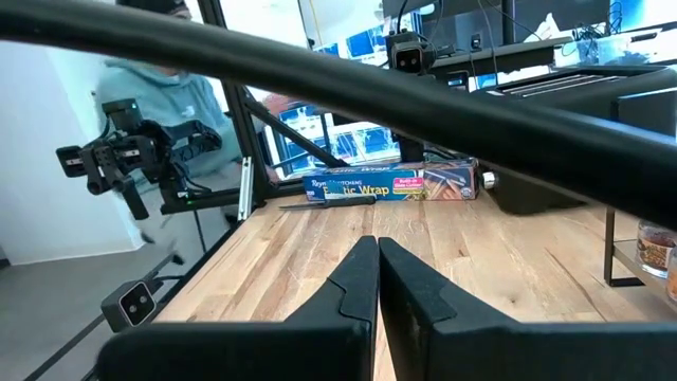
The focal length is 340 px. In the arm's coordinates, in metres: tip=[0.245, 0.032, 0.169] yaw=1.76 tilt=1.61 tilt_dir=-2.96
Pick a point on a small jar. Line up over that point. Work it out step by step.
Small jar: at (652, 250)
Where the gripper would land: below the image
Error right in the image ≈ 0.224 m
Error up in the image ≈ 0.150 m
Image right, in the arm's axes = (cos(yaw), sin(yaw)) = (cos(1.76), sin(1.76)) = (-0.188, 0.982)
Image up, in the arm's axes = (-sin(yaw), cos(yaw)) = (-0.982, -0.188)
Move = error right * image right + error up * image up = 0.224 * (-0.188, 0.982) + 0.150 * (-0.982, -0.188) = (-0.189, 0.192) m
New position = tip + move = (0.245, 0.032) + (-0.189, 0.192) = (0.056, 0.224) m
Length of the move = sqrt((-0.189)^2 + 0.192^2) = 0.269 m
Lined up before the move (within 0.02 m)? 0.269 >= 0.02, so no
